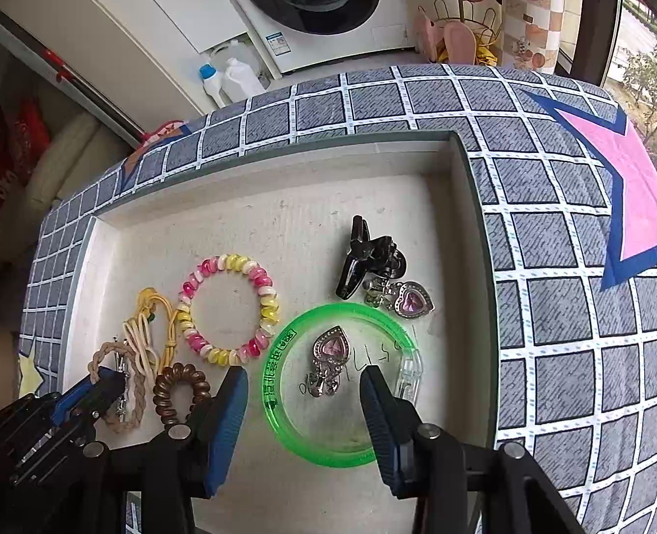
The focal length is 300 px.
Estimate depth: the spot at <59, 339>.
=> Approximately 227 mm.
Distance from the spot at <477, 90> to the spot at <307, 342>?
=> Approximately 215 mm.
Judge whether the spot at <343, 89> lies more than 97 mm away from the camera. (Y/N)
=> Y.
